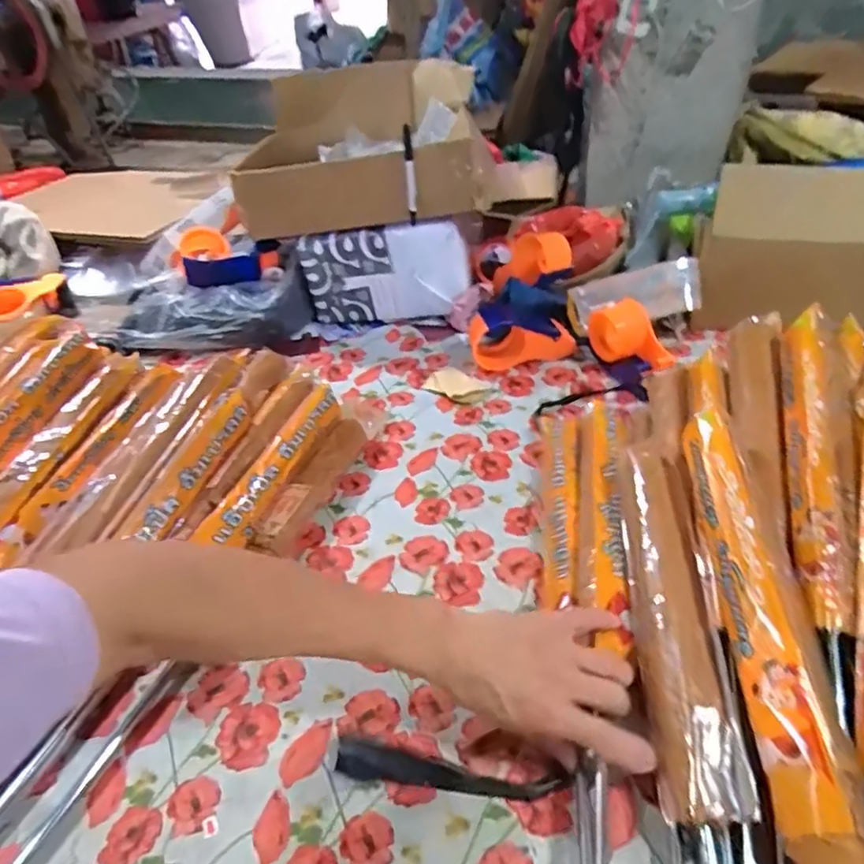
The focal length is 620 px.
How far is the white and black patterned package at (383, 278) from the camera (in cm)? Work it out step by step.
Endpoints: (305, 282), (469, 263)
True size ≈ 25.5 cm
Size in pixels = √((469 - 305)² + (282 - 263)²) = 165 px
Distance = focal length × true size / size in pixels = 620 × 25.5 / 165 = 95.8 cm
